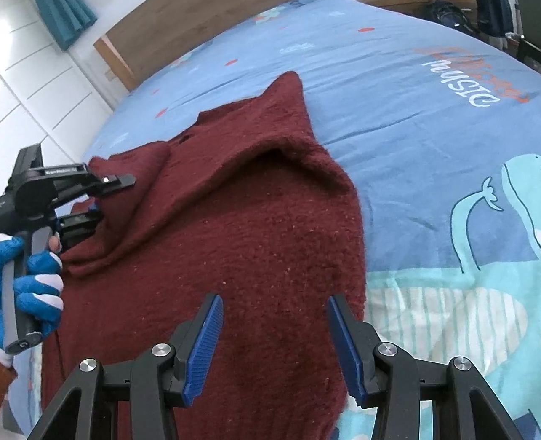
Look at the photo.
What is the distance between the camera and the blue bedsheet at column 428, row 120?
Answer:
22 centimeters
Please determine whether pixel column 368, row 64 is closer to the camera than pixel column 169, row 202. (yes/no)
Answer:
No
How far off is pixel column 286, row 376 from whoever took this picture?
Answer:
14 centimeters
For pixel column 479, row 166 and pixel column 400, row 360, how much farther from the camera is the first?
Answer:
10 centimeters
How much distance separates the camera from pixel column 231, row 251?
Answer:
21 centimeters
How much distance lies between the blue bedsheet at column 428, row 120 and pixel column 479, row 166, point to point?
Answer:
8 centimeters
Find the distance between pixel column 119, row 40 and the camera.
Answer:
128 centimeters
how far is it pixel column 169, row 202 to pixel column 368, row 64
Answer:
36 centimeters
